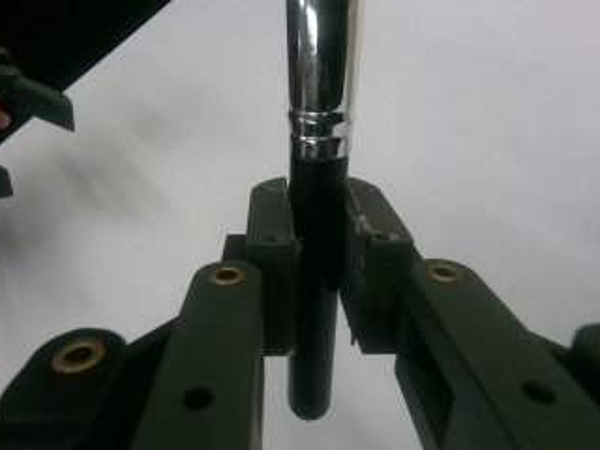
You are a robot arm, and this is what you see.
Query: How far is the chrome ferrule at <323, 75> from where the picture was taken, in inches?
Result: ~3.2 inches.
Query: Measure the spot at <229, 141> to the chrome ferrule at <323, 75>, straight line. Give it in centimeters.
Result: ~22.5 centimeters.
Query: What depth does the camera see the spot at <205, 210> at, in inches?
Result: ~10.5 inches.
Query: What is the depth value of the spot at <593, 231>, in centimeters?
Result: ~17.5 centimeters.
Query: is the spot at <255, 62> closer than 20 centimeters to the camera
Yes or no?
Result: No.
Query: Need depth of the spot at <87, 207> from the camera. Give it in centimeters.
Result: ~31.8 centimeters.
